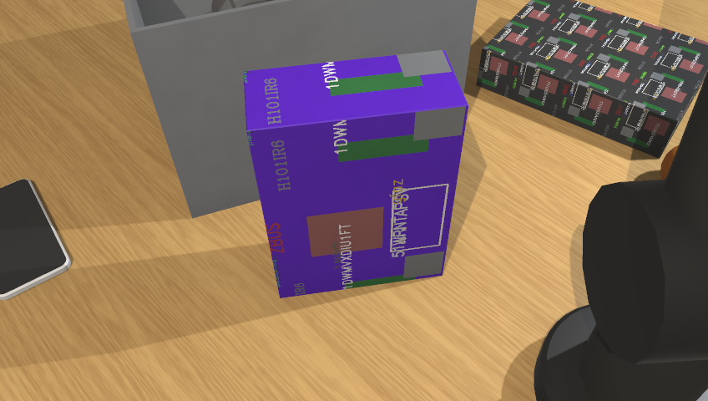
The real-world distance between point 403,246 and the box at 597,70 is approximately 0.338 meters.
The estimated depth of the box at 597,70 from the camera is 0.695 meters.
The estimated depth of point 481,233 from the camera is 0.613 meters.
